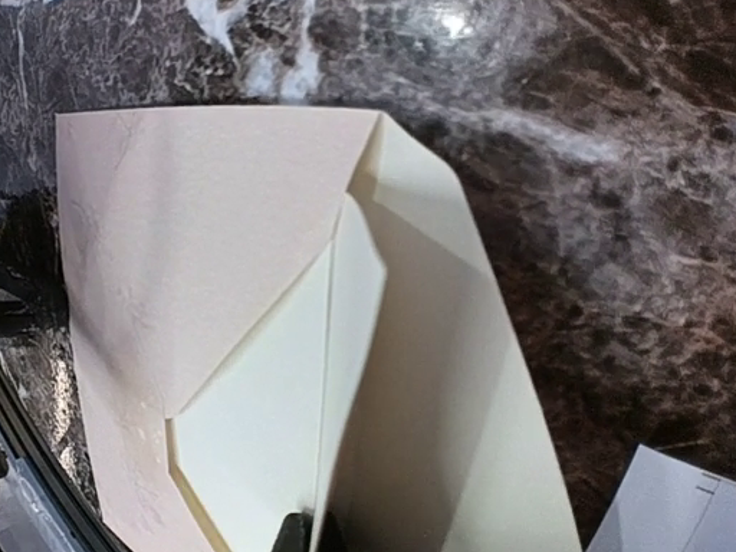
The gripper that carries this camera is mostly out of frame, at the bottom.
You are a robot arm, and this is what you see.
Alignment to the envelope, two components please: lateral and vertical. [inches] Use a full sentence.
Lining up the fingers on the envelope means moving them 0.1 in to the left and 1.6 in up.
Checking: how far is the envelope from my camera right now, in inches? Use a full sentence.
In this image, the depth of the envelope is roughly 3.4 in.
